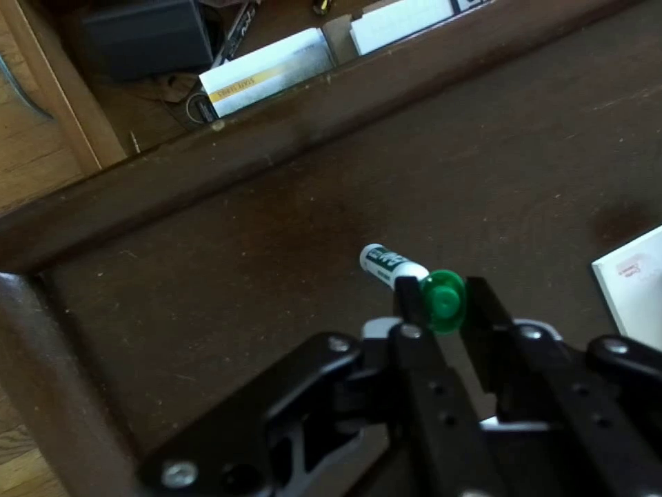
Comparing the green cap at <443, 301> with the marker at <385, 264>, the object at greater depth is the marker.
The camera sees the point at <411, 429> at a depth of 0.089 metres.
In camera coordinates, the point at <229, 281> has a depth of 0.301 metres.
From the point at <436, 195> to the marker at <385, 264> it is 0.069 metres.
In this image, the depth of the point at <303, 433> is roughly 0.104 metres.
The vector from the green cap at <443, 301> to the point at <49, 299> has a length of 0.235 metres.
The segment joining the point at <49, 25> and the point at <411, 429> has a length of 0.378 metres.
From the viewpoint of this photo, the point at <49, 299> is 0.290 metres away.
